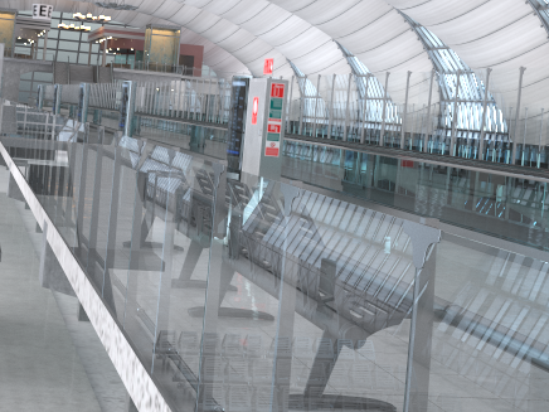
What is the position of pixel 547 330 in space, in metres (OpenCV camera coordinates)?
(0.44, 0.20, 1.88)

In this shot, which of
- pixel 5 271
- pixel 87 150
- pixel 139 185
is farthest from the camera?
pixel 5 271

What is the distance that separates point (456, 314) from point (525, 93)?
43.1 ft

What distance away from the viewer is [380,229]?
8.54 ft

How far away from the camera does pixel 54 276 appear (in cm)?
1189

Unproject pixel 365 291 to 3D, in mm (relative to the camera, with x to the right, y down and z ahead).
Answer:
(213, 198, 2673)

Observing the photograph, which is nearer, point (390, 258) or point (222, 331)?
point (390, 258)

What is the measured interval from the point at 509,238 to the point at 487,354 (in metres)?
10.1

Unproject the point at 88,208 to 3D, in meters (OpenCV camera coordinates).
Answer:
(-1.37, 0.02, 8.19)

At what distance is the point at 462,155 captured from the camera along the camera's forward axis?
16615 mm

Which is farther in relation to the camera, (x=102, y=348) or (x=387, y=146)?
(x=102, y=348)

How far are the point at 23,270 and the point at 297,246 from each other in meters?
37.4

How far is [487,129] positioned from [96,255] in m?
9.42

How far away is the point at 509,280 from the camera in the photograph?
2.01 m

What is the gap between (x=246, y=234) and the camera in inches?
148

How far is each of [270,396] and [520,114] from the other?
1220 cm

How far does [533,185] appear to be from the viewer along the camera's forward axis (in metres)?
11.5

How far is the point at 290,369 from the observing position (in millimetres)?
3205

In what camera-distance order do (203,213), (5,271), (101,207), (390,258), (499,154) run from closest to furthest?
(390,258), (203,213), (101,207), (499,154), (5,271)

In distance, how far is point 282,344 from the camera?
10.8 ft

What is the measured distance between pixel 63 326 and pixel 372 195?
16736 millimetres

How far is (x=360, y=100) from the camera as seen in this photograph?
20892mm

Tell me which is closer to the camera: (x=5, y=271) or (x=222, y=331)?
(x=222, y=331)
